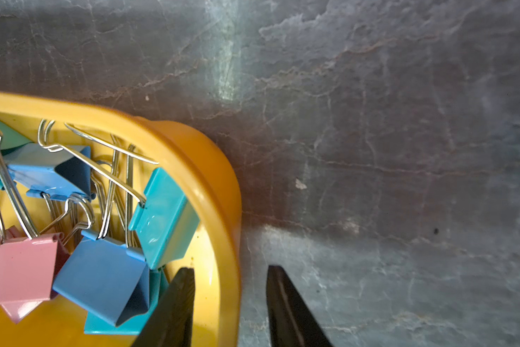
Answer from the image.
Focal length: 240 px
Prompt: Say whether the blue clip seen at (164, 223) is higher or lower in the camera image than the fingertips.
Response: Higher

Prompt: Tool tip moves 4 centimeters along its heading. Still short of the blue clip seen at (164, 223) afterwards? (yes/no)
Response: No

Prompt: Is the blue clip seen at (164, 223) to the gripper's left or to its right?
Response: Left

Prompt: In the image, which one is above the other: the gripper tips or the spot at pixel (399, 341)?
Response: The gripper tips

